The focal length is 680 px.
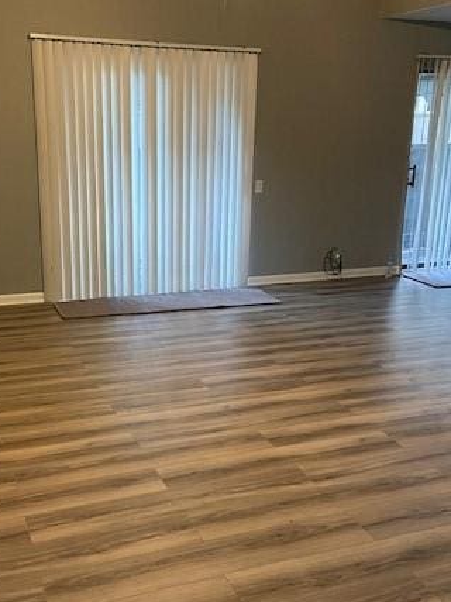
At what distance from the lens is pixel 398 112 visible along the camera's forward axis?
6.69 m

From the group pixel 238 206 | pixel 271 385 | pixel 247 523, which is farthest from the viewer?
pixel 238 206

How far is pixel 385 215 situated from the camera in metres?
6.92

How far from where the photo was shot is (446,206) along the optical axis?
280 inches

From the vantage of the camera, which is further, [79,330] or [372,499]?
[79,330]

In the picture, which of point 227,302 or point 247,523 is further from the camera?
point 227,302

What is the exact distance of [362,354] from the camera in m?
4.70

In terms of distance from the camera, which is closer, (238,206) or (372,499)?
(372,499)

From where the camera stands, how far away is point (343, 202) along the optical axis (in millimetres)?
6680

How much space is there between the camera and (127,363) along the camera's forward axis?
4.39 metres

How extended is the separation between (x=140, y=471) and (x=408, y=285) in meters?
4.32

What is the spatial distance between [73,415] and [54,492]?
2.59ft

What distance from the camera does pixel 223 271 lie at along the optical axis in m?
6.33

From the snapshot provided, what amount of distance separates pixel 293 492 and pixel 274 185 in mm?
3905

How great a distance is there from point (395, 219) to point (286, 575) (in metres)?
5.14

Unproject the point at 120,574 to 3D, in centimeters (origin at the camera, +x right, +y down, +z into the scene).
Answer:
(-37, 95, 234)

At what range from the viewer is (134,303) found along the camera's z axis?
5748mm

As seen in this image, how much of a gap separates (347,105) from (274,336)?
104 inches

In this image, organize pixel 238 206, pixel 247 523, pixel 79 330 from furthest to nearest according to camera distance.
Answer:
pixel 238 206 > pixel 79 330 > pixel 247 523

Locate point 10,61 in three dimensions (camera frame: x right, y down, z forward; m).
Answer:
(-1.65, -1.84, 5.19)

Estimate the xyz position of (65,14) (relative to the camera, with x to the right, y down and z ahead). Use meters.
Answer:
(-1.24, -2.21, 5.26)

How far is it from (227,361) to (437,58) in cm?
403

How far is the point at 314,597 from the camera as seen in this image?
7.53ft
